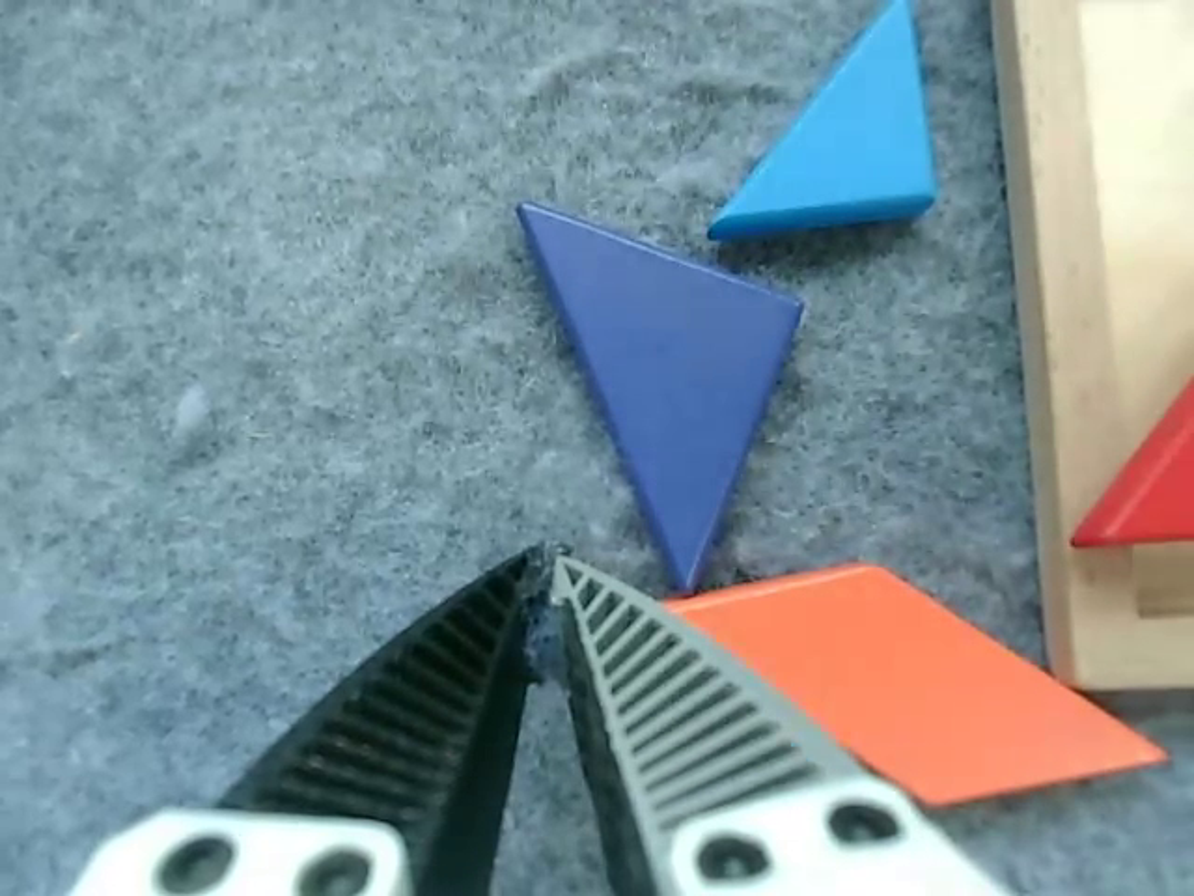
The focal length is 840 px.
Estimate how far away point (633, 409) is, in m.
0.126
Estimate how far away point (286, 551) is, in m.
0.139
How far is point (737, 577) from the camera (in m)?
0.133
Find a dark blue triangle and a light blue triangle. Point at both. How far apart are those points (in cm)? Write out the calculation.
Dark blue triangle: at (672, 374), depth ≈ 12.6 cm
Light blue triangle: at (849, 140), depth ≈ 12.7 cm
Difference in the image plane ≈ 4.4 cm
Depth difference = 12.7 − 12.6 = 0.1 cm
Total distance = √(difference in the image plane² + depth difference²) = √(4.4² + 0.1²) = 4.4 cm
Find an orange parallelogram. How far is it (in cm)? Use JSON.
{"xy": [896, 674], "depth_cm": 12.0}
